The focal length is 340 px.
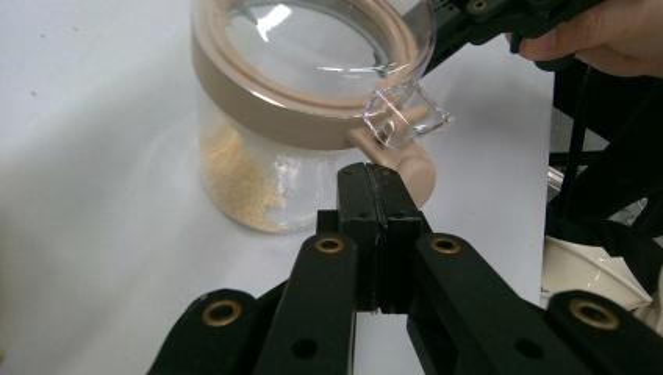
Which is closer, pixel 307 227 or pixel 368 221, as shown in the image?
pixel 368 221

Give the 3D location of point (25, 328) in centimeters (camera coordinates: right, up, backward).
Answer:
(-11.5, -5.3, -12.7)

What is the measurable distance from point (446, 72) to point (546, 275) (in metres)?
0.18

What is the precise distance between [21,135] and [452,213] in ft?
0.77

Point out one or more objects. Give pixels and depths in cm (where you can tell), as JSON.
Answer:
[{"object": "jar", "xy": [290, 117]}, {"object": "white bowl", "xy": [582, 271], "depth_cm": 25.4}, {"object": "handle", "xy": [405, 160], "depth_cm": 11.9}]

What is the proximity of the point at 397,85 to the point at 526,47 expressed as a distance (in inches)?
3.55

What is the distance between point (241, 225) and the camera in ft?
0.56

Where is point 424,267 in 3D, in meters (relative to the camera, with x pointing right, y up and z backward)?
(0.019, -0.017, -0.070)

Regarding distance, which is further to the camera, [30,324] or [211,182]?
[211,182]

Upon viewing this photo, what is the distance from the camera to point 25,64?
7.04 inches

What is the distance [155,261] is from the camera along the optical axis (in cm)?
15.1

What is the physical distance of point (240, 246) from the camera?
6.49 inches

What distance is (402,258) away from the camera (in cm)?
8.3

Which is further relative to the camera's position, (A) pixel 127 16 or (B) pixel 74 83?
(A) pixel 127 16

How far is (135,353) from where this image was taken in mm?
132

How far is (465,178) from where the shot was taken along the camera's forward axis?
230mm

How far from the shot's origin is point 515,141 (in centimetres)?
26.5

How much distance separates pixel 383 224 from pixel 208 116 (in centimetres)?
14.8
